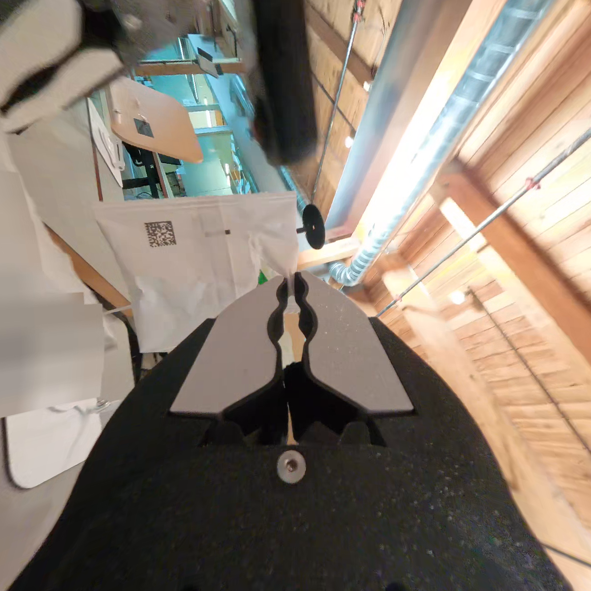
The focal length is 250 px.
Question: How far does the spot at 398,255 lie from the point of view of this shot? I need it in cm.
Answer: 345.2

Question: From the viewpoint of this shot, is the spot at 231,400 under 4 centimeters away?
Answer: no

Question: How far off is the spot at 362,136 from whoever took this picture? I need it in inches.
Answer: 81.7

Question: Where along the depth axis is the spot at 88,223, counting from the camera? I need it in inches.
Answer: 18.9

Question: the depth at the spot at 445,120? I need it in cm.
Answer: 161.8

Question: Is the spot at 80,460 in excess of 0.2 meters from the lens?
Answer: yes

